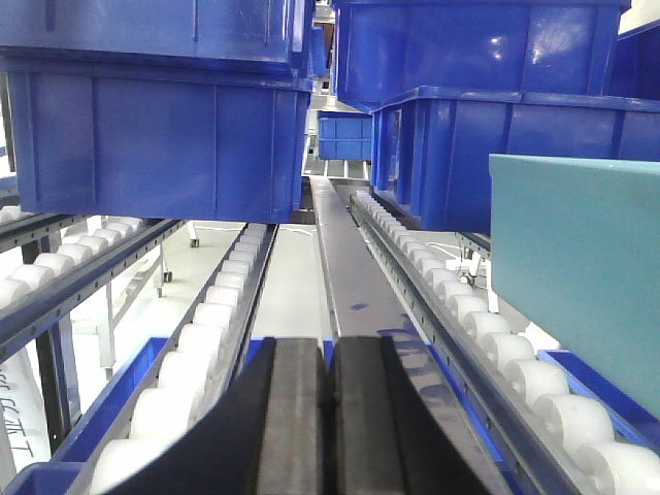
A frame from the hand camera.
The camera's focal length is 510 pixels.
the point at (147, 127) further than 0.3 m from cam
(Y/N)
Y.

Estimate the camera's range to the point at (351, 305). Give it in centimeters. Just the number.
34.7

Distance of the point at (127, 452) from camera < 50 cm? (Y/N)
Y.

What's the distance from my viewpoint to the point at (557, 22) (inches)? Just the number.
30.0

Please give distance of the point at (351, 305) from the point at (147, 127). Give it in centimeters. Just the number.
34.1

